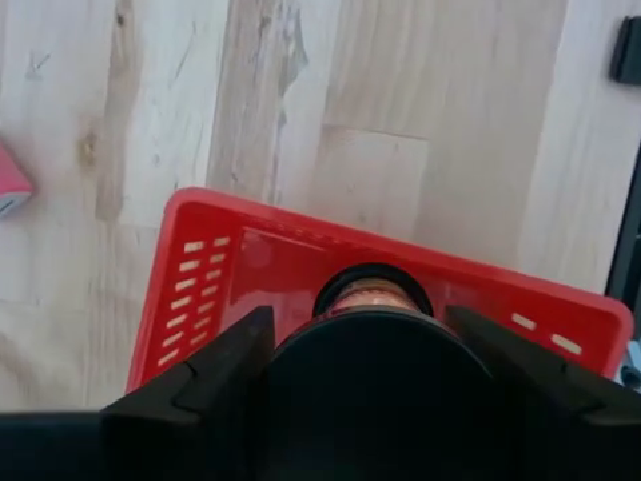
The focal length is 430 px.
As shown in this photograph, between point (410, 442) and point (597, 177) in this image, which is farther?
point (597, 177)

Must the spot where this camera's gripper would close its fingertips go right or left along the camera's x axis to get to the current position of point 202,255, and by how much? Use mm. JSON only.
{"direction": "left", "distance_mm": 52}

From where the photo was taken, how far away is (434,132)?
180 mm

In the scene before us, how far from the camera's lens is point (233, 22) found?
176 millimetres

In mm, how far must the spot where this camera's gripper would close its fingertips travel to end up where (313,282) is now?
76

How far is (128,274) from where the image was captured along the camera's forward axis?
0.19 meters

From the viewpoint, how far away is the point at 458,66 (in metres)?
0.18

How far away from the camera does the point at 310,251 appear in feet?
0.60

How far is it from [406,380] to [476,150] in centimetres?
13.6

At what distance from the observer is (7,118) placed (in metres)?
0.18

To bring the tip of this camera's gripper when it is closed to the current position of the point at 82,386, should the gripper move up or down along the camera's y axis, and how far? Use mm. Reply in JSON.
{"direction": "down", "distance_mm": 47}

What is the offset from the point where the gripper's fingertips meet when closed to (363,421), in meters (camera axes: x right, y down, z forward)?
(-0.002, 0.009, -0.040)

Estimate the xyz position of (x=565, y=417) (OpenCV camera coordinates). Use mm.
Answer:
(34, 25, 60)

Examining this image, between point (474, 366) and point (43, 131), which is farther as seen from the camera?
point (43, 131)

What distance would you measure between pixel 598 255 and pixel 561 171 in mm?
40

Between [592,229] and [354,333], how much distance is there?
15.9 cm

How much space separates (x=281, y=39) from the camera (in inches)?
6.96

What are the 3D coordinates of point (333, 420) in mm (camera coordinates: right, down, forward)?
(2, 29, 70)

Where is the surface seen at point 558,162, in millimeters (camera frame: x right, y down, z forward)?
(99, -33, 181)

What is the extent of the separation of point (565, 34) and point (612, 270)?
0.10 metres

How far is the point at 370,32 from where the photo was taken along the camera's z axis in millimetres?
176

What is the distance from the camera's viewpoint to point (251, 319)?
0.10 meters

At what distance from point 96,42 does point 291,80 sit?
0.271 ft

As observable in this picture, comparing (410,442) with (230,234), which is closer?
(410,442)
